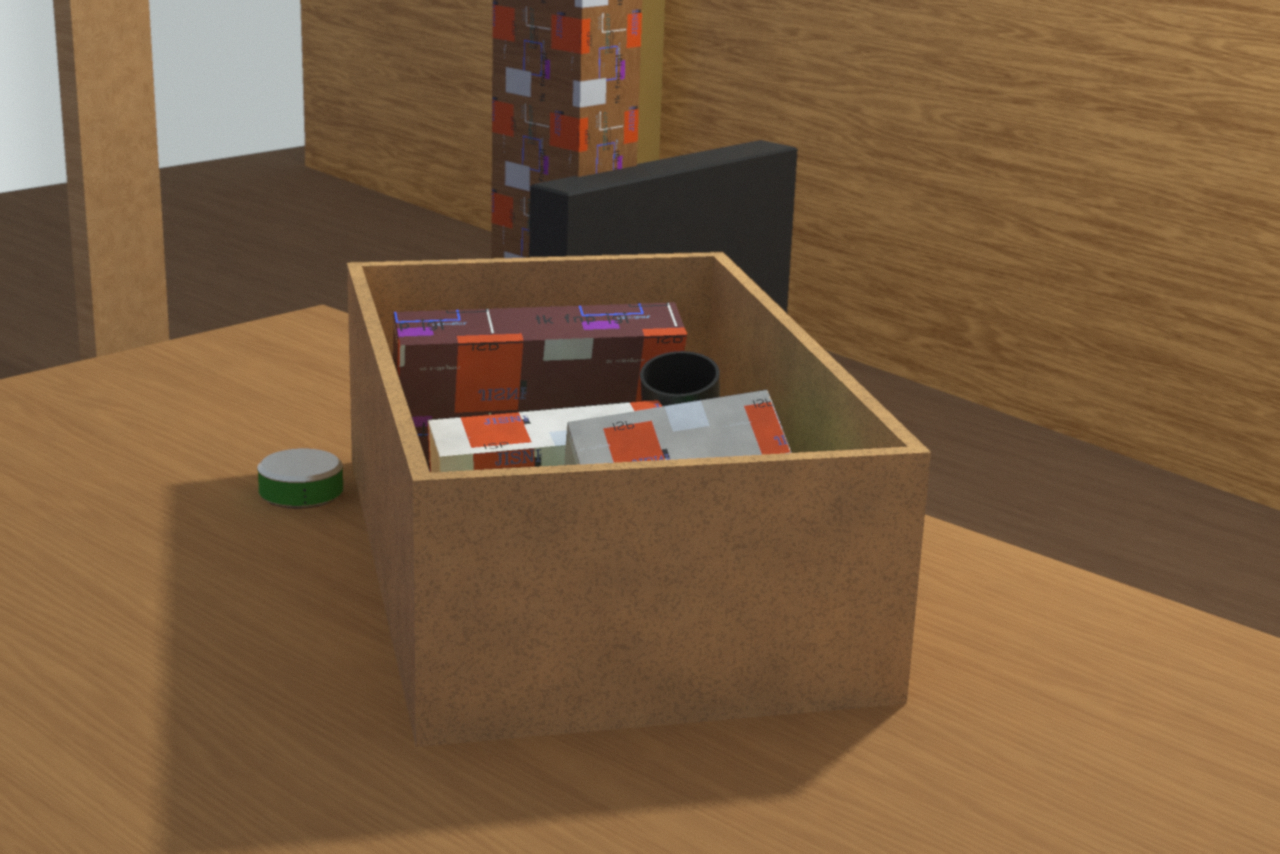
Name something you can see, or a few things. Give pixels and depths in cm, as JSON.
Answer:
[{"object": "can", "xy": [300, 478], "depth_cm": 180.0}]

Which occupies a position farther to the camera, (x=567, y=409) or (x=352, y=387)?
(x=352, y=387)

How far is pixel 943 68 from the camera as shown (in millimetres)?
4337

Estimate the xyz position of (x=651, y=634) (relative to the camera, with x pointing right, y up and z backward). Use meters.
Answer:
(0.009, -0.160, -1.402)

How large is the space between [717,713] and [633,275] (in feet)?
2.037

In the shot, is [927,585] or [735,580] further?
[927,585]

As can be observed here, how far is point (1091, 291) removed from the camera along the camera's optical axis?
162.97 inches

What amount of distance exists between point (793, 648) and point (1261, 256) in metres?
2.688

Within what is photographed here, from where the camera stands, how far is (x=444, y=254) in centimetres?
561.7

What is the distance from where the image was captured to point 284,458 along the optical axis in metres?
1.845

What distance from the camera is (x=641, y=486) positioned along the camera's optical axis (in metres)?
1.356

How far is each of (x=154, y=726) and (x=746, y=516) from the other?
486 mm

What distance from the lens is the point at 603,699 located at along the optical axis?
1412 mm

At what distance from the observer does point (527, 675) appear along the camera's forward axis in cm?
138.9

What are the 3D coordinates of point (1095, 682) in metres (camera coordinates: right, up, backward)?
(0.383, -0.215, -1.524)

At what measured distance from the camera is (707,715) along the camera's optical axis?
56.64 inches

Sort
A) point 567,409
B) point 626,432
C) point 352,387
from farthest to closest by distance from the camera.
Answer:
point 352,387 → point 567,409 → point 626,432

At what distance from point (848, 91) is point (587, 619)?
133.83 inches
